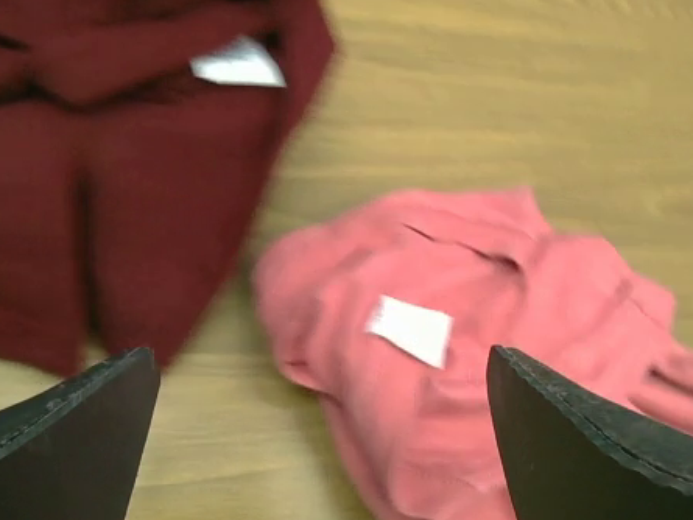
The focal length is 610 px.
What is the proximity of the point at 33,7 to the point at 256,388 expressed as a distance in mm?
182

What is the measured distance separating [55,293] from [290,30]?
0.141 metres

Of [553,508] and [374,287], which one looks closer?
[553,508]

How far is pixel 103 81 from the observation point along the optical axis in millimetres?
218

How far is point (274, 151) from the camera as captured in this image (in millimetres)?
250

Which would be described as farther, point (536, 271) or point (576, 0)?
point (576, 0)

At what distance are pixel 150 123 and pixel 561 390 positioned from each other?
182 mm

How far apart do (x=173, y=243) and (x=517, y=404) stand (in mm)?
163

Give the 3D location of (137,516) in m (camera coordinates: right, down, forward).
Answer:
(-0.085, 0.104, 0.240)

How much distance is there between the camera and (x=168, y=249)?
0.806 ft

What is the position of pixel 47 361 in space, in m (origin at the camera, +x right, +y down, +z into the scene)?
(-0.122, 0.042, 0.246)

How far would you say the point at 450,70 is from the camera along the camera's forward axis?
0.385 metres

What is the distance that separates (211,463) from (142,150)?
5.19 inches

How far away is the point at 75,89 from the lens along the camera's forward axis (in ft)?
0.708

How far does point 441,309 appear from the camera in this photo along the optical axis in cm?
27.3

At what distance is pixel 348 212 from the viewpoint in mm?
293

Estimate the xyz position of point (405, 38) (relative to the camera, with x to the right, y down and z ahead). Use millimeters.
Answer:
(37, -137, 385)

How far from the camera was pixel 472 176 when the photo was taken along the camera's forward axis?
1.171ft

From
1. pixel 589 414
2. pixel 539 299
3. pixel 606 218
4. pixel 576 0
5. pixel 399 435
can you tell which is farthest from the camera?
pixel 576 0

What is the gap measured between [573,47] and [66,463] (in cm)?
42.4

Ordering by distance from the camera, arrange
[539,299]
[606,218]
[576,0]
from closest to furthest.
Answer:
1. [539,299]
2. [606,218]
3. [576,0]

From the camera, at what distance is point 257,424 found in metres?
0.268

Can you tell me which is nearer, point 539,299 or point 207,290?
point 207,290
